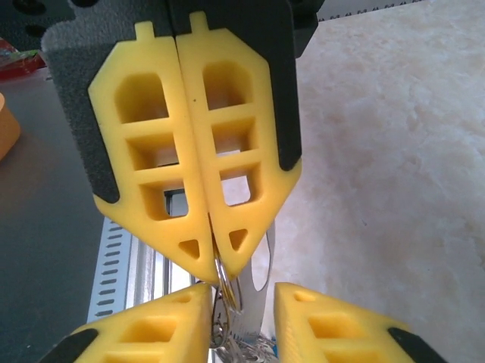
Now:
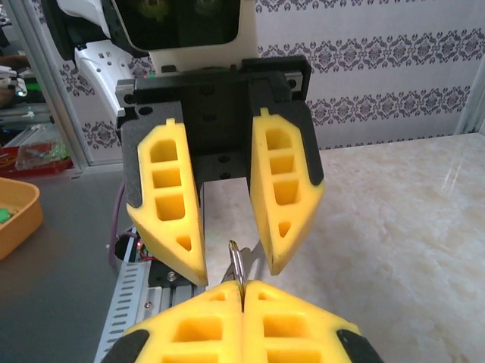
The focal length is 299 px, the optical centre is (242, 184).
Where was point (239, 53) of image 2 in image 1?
out of view
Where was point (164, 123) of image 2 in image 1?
moved
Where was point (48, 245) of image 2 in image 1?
[32, 158]
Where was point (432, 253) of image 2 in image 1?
[472, 140]
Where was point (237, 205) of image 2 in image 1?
hidden
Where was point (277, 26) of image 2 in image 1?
out of view
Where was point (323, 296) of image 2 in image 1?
[337, 196]
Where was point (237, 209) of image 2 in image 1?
hidden
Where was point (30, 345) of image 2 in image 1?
[31, 262]
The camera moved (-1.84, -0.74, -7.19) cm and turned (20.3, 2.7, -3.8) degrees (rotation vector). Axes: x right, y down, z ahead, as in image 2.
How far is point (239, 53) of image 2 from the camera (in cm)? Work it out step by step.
Match in image 1: out of view, so can't triangulate
Estimated depth ≈ 15.4 cm
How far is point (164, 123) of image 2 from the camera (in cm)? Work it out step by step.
Match in image 1: it moved, so can't triangulate
Estimated depth ≈ 12.7 cm
